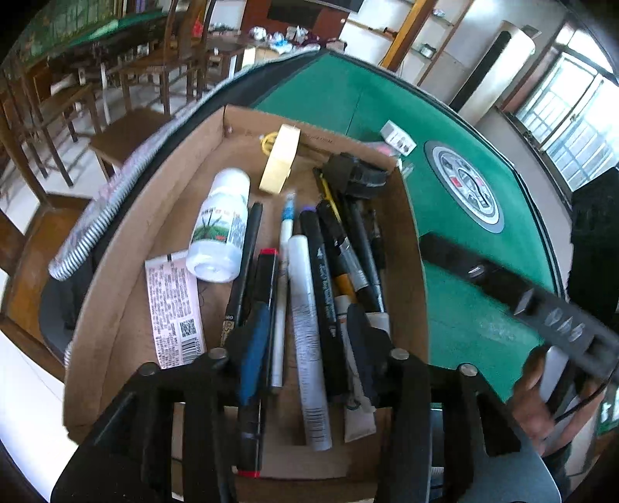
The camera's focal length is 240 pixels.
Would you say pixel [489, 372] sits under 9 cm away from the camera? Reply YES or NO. NO
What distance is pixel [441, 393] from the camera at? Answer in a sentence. The depth of pixel [441, 393] is 6.2 cm.
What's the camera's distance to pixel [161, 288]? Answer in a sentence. The z-distance from the camera to pixel [161, 288] is 13.4 cm.
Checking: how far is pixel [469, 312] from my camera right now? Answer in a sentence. The z-distance from the camera to pixel [469, 312] is 23.1 cm.
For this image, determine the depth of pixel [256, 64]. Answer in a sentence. Pixel [256, 64] is at a depth of 33.1 cm.
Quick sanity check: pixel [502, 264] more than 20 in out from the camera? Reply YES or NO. NO
